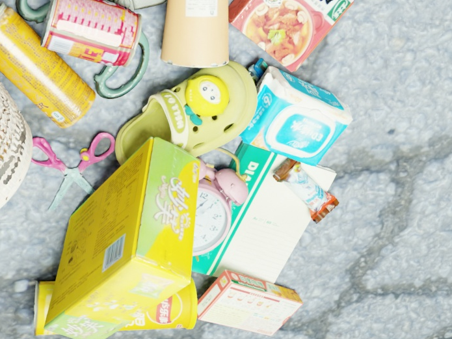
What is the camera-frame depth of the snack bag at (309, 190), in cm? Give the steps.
Edge pixels: (282, 162), (328, 213)
True size parallel to the image plane: about 9.2 cm
Size in pixels = sqrt((328 - 282)^2 + (213 - 162)^2) = 69 px
Focal length: about 600 px
Distance = focal length * true size / size in pixels = 600 * 9.2 / 69 = 80.0 cm
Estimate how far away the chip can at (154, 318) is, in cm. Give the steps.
Edge pixels: (34, 308), (196, 307)
True size parallel to the image plane: about 21.9 cm
Size in pixels = sqrt((196 - 34)^2 + (308 - 307)^2) = 162 px
Distance = focal length * true size / size in pixels = 600 * 21.9 / 162 = 81.1 cm
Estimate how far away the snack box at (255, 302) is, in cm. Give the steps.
Edge pixels: (204, 292), (293, 313)
True size parallel to the image plane: about 13.1 cm
Size in pixels = sqrt((293 - 204)^2 + (313 - 292)^2) = 91 px
Distance = focal length * true size / size in pixels = 600 * 13.1 / 91 = 86.4 cm
